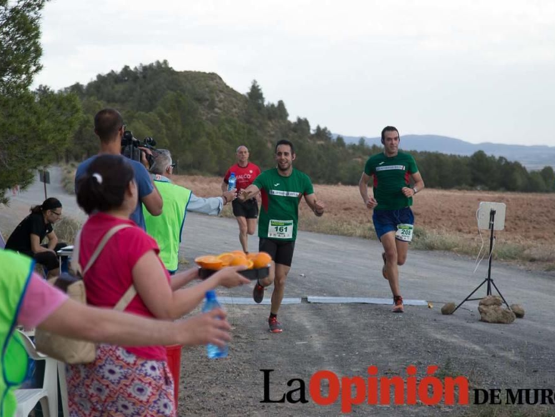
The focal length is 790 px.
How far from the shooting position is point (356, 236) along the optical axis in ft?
80.5

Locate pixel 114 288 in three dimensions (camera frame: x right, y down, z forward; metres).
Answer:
(-0.67, 0.33, 3.25)

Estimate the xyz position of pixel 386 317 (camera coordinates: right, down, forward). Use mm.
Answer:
(1413, 1413, 10167)

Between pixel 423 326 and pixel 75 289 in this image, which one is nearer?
pixel 75 289

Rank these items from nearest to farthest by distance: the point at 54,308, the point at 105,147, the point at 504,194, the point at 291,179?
the point at 54,308, the point at 105,147, the point at 291,179, the point at 504,194

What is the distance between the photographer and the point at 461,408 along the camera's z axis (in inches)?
248

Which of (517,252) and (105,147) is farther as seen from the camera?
(517,252)

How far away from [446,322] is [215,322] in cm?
796

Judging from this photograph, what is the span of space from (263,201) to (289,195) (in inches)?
13.2

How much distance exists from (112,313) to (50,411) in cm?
306

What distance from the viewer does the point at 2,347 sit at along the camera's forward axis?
2.33 metres

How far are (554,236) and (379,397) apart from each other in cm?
2667

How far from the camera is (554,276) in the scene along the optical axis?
16.6 m

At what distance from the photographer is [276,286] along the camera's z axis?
924 centimetres

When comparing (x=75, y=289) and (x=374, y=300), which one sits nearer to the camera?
(x=75, y=289)

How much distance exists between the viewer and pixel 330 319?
1017 centimetres

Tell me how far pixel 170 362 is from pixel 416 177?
6549 mm

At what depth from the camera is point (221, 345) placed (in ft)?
8.44

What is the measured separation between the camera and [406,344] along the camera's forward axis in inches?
338

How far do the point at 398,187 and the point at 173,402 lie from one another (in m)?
7.56

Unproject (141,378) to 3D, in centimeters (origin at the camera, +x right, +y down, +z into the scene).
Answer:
(-57, 71, 329)

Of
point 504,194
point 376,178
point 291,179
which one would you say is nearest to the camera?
point 291,179

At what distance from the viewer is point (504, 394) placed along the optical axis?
6528mm
